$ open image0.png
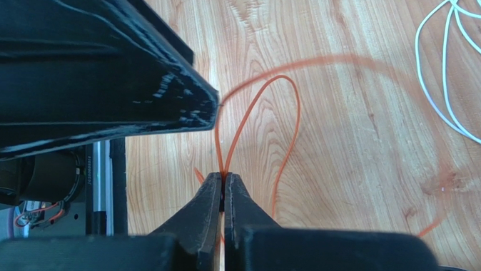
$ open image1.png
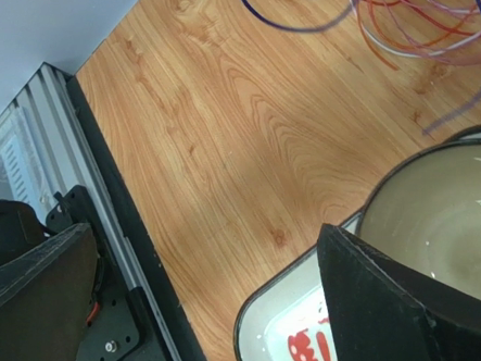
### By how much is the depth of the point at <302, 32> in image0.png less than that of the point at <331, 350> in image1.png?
5.9 cm

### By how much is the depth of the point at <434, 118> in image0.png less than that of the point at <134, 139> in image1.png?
27.9 cm

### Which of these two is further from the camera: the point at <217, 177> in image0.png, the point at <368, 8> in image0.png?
The point at <368, 8> in image0.png

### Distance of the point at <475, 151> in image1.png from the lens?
27.0 cm

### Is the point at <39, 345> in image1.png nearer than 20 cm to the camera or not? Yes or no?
Yes

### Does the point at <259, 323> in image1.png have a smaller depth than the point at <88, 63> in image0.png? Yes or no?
No

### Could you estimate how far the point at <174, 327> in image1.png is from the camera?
43.2 cm

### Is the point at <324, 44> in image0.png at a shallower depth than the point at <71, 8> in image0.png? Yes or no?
No

